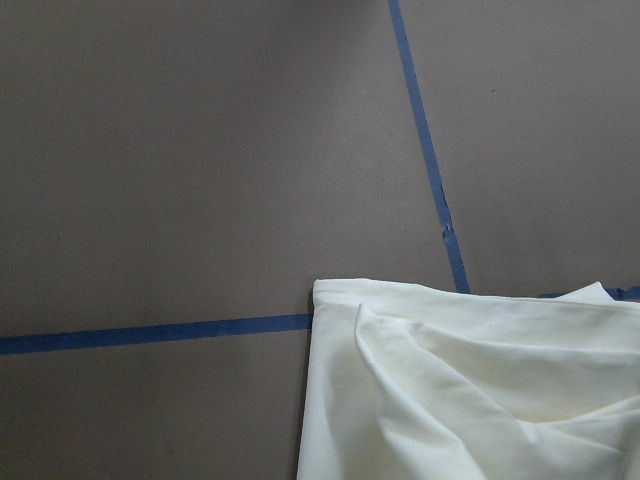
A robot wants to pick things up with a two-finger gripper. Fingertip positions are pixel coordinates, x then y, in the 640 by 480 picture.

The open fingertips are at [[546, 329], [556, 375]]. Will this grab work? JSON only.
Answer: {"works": true}

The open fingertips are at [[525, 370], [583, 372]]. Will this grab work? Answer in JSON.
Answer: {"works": false, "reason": "misses"}

